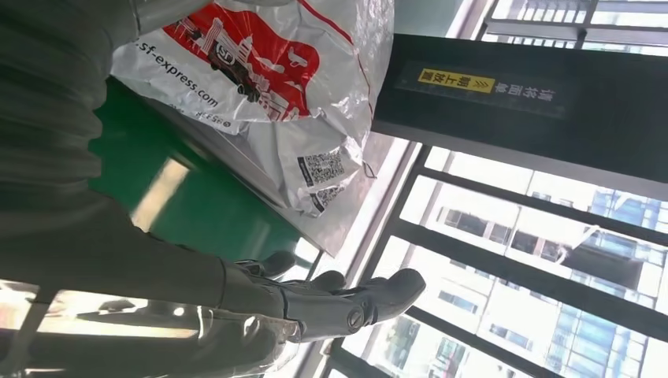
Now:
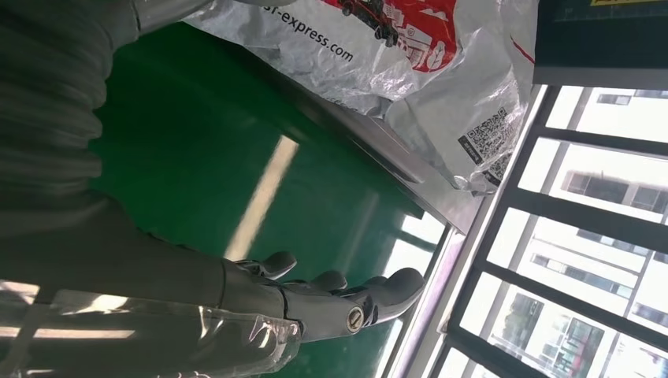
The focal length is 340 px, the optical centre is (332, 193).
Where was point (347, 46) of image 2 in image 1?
[213, 94]
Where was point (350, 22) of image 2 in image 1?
[217, 76]
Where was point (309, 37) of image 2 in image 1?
[179, 80]
